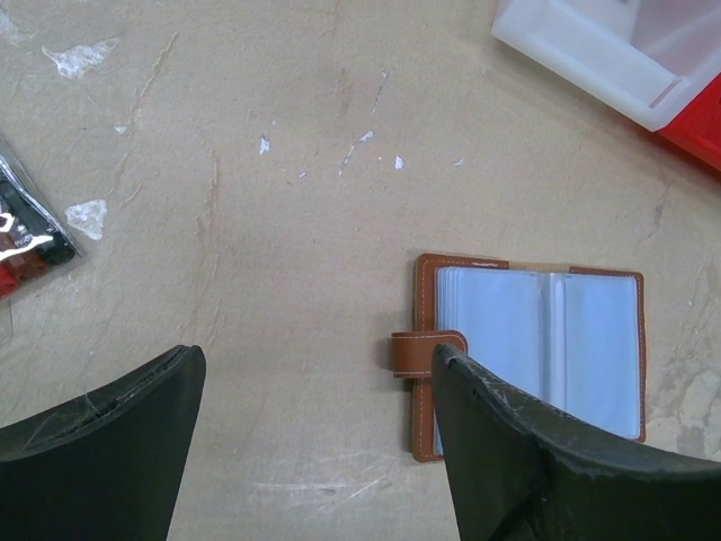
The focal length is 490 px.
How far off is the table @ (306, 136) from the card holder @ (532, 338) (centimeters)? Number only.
15.9
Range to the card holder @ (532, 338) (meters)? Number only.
0.263
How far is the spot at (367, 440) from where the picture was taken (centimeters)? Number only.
23.8
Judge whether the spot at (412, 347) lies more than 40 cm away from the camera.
no
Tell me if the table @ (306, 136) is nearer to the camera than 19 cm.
no
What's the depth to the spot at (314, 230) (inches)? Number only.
9.3
